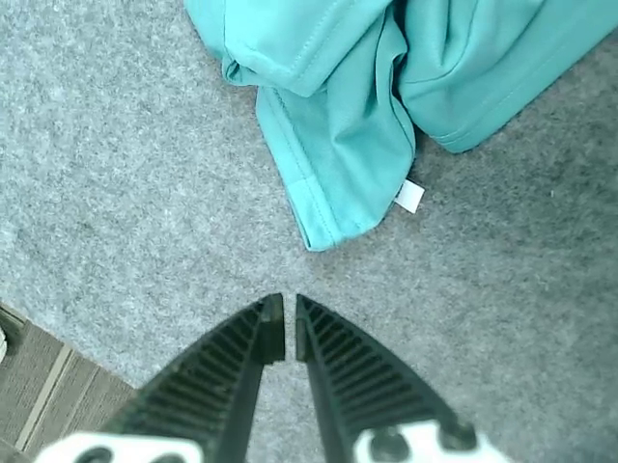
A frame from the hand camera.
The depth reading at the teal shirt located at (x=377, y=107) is 0.213 m.
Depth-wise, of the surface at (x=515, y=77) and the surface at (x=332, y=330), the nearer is the surface at (x=332, y=330).
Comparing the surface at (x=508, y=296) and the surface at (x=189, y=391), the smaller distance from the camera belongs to the surface at (x=189, y=391).
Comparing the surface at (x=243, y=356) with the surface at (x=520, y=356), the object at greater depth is the surface at (x=520, y=356).
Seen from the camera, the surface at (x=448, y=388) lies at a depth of 0.247 m.
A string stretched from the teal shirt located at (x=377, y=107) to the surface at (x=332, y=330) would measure 0.133 m.
